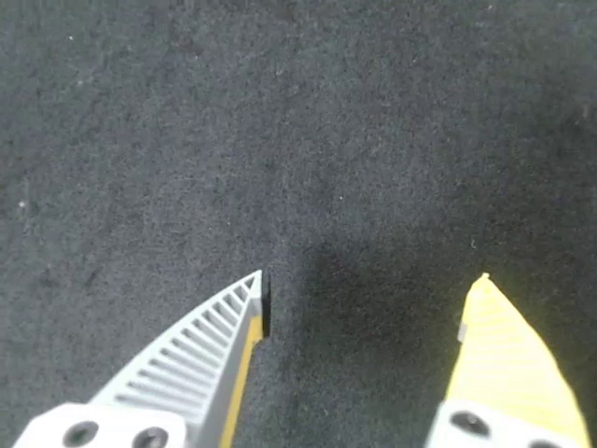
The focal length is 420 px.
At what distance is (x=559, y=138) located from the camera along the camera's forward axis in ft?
0.468

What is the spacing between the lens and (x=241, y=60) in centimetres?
15.1

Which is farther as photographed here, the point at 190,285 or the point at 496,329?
the point at 190,285

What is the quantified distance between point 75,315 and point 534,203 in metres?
0.164

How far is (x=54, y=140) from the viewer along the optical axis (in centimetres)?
15.5

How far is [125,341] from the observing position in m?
0.151

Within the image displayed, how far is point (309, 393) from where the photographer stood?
146 mm

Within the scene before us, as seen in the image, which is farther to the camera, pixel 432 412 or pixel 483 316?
pixel 432 412

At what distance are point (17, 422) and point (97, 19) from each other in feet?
0.489

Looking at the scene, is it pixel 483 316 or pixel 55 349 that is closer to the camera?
pixel 483 316

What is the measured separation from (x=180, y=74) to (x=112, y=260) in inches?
2.79

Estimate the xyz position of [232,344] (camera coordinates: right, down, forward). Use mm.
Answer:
(-13, 28, 96)

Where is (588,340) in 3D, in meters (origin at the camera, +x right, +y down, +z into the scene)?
(0.099, 0.040, 0.140)

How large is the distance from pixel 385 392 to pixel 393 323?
23mm

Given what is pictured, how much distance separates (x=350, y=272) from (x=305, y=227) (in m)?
0.022

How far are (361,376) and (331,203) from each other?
6.0 centimetres

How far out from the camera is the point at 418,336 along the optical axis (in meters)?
0.144

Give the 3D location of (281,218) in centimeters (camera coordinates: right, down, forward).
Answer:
(-0.2, 0.0, 14.8)

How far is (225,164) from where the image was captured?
150 mm

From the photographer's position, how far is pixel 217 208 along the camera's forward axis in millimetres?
150

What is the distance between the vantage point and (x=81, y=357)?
0.500 ft
